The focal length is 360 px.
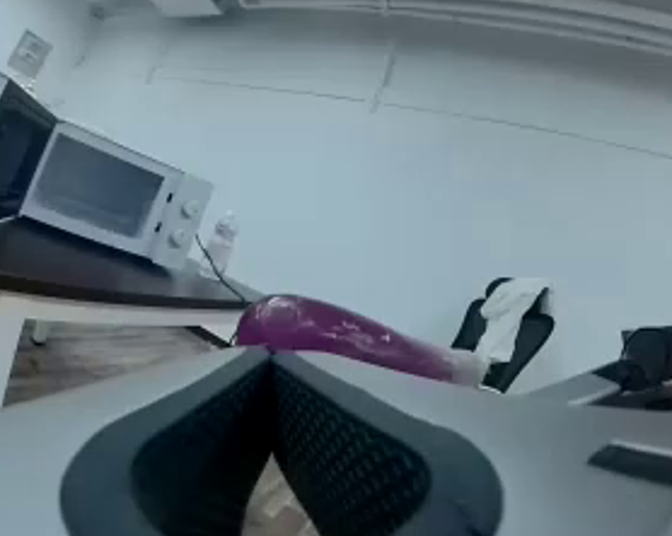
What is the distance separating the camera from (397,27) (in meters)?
2.568

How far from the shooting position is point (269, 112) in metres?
2.774

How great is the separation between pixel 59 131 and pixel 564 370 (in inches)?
102.27

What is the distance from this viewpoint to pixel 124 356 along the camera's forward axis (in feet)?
6.206

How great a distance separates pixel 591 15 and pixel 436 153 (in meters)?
1.375

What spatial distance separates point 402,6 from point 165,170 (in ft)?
7.363

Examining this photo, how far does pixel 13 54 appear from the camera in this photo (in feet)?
9.248

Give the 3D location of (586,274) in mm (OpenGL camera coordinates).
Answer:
(1519, -105, -2112)

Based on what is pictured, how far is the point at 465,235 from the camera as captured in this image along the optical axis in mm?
2303

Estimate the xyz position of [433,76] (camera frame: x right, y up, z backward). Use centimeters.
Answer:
(77.7, 139.0, -246.0)

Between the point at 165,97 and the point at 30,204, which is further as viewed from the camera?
the point at 165,97

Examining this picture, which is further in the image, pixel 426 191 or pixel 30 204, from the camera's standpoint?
pixel 426 191

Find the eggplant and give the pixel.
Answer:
[339, 327]

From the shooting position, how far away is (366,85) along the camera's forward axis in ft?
8.478

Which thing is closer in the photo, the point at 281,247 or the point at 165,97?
the point at 281,247

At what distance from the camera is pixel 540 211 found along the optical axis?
2.210 meters

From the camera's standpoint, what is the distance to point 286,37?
282.9 cm

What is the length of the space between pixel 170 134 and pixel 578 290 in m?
3.449
